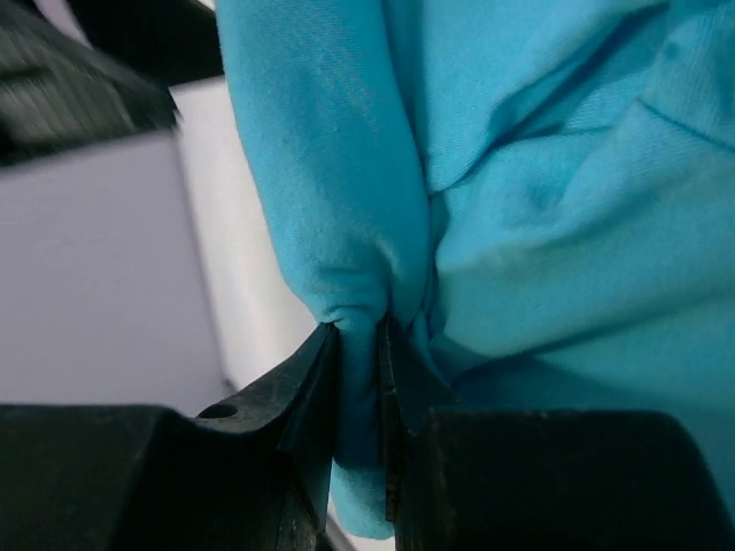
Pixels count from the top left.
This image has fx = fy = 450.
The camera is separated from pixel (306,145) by 4.7 inches.
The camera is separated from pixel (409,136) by 4.9 inches.
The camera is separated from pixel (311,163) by 4.8 inches.
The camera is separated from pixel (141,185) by 23.7 inches.
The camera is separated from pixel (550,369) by 4.2 inches.
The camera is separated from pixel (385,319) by 5.2 inches.
